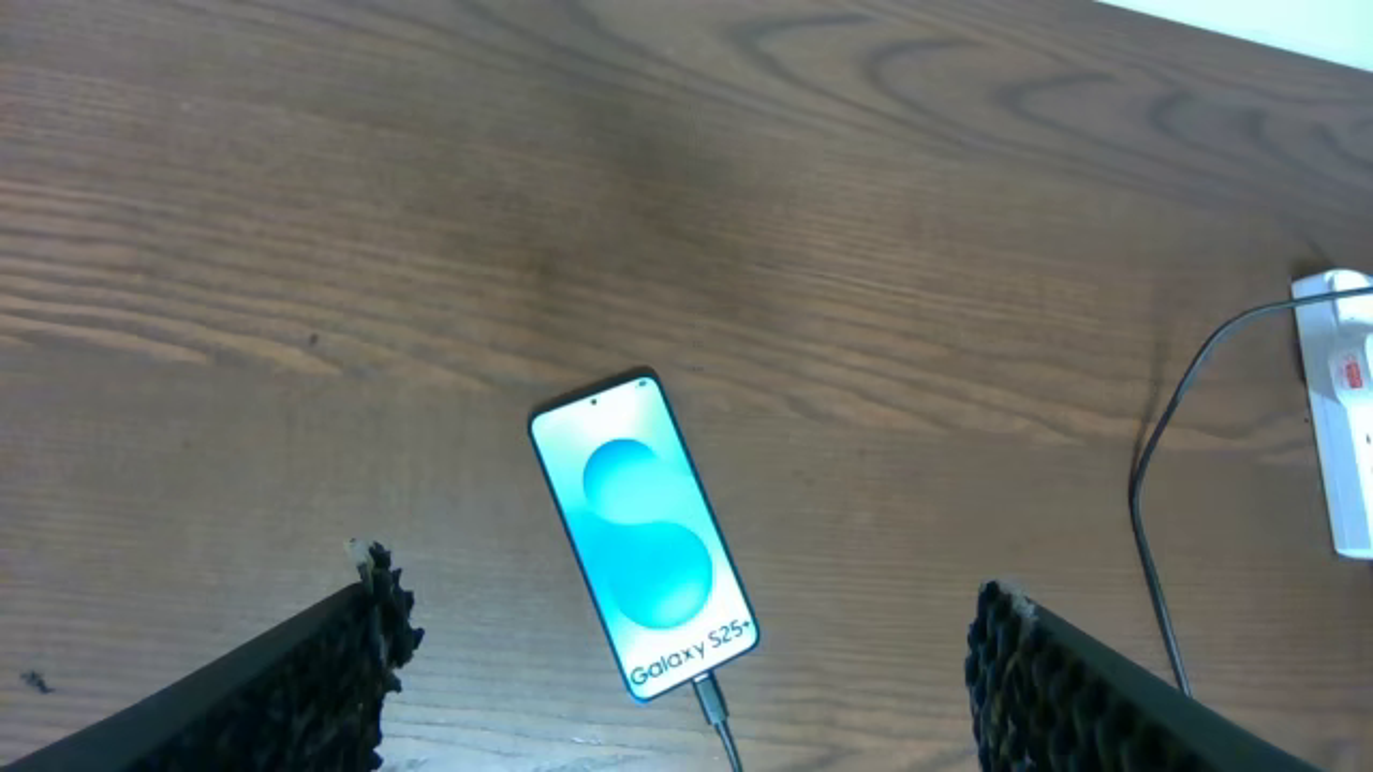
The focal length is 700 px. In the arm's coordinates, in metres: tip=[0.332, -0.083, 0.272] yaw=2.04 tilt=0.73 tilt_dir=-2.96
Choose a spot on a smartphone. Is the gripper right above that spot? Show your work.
Smartphone: pixel (659, 575)
Spot straight below the gripper: (551, 576)
Offset right in the image ~ 0.055 m
Offset up in the image ~ 0.001 m
Image right, in the arm's axes = (cos(yaw), sin(yaw)) = (cos(2.04), sin(2.04)) = (-0.452, 0.892)
Image up, in the arm's axes = (-sin(yaw), cos(yaw)) = (-0.892, -0.452)
Move = offset right * image right + offset up * image up = 0.055 * (-0.452, 0.892) + 0.001 * (-0.892, -0.452) = (-0.026, 0.049) m
Target = tip + move = (0.332, -0.083) + (-0.026, 0.049) = (0.306, -0.034) m
Length of the move = sqrt((-0.026)**2 + 0.049**2) = 0.055 m
Lined up (within 0.02 m)? 0.055 >= 0.02, so no
